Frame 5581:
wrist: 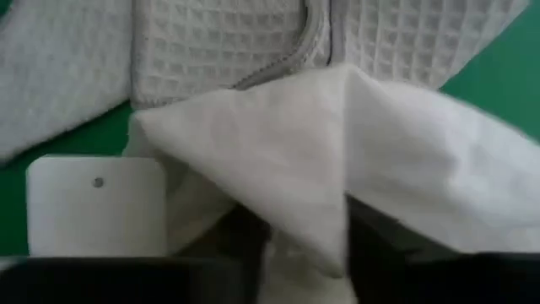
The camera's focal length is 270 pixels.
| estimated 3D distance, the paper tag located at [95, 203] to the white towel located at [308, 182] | 6.3 centimeters. |
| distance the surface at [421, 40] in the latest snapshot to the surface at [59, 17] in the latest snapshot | 15.4 centimeters. |
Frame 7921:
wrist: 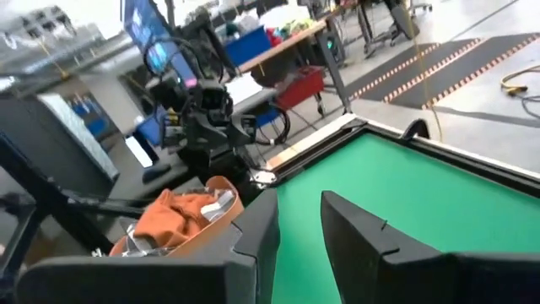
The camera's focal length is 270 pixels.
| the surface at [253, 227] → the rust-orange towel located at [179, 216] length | 47.9 centimeters. |
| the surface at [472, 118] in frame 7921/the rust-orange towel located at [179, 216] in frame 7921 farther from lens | The surface at [472, 118] in frame 7921. |
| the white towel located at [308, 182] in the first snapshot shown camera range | 8.0 centimeters. |
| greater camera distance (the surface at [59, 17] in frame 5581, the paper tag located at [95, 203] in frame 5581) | The surface at [59, 17] in frame 5581. |
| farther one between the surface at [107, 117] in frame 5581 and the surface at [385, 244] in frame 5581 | The surface at [107, 117] in frame 5581. |
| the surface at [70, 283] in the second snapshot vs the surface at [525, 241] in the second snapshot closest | The surface at [70, 283] in the second snapshot. |
